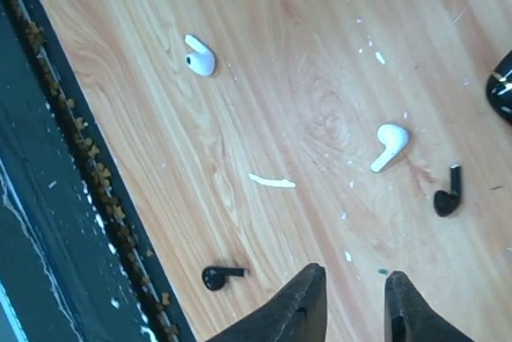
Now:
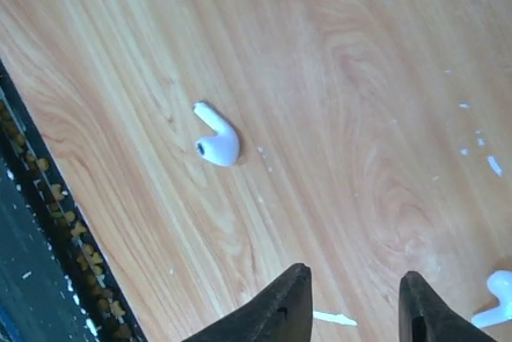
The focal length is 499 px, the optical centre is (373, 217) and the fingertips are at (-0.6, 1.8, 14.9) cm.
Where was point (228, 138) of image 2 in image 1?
[207, 56]
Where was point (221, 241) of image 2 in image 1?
[201, 135]
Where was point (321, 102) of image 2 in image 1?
[269, 28]
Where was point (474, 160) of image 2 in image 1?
[367, 56]
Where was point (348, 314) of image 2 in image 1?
[289, 179]
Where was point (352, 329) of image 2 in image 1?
[292, 190]
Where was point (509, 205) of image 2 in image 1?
[390, 83]
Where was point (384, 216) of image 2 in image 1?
[311, 101]
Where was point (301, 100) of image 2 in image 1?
[256, 28]
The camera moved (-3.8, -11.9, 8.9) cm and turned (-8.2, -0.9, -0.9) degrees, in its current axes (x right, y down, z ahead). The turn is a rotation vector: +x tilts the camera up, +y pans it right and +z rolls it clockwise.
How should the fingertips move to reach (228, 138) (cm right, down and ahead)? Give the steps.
In image 1: (207, 56)
Lens distortion: small
Without the rotation = (207, 56) rotated by (8.2, 0.9, 0.9) degrees = (209, -29)
Parallax in y = -29 - 138 = -167 px
Pixels from centre = -29 - 217 = -246 px
Depth = (focal length * move down - pixels from centre * move ahead) / parallax = (499 * (-11.9) - (-246) * 8.9) / (-167) = (-5938.1 - (-2189.4)) / (-167) = -3748.7 / (-167) = 22.4 cm
Right of the camera = (x - centre x) * depth / focal length = (228 - 373) * 22.4 / 499 = -6.5 cm
Down from the camera = (y - centre y) * depth / focal length = (138 - 217) * 22.4 / 499 = -3.5 cm
From the fingertips = (right, down, depth) - fingertips = (-6.5, -3.5, 22.4) - (-0.6, 1.8, 14.9) = (-5.9, -5.3, 7.5) cm
Between the fingers? no
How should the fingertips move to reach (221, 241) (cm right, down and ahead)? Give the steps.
In image 1: (201, 135)
Lens distortion: small
Without the rotation = (201, 135) rotated by (8.2, 0.9, 0.9) degrees = (206, 57)
Parallax in y = 57 - 241 = -184 px
Pixels from centre = 57 - 217 = -160 px
Depth = (focal length * move down - pixels from centre * move ahead) / parallax = (499 * (-11.9) - (-160) * 8.9) / (-184) = (-5938.1 - (-1424)) / (-184) = -4514.1 / (-184) = 24.5 cm
Right of the camera = (x - centre x) * depth / focal length = (221 - 373) * 24.5 / 499 = -7.5 cm
Down from the camera = (y - centre y) * depth / focal length = (241 - 217) * 24.5 / 499 = 1.2 cm
From the fingertips = (right, down, depth) - fingertips = (-7.5, 1.2, 24.5) - (-0.6, 1.8, 14.9) = (-6.9, -0.6, 9.6) cm
Between the fingers? no
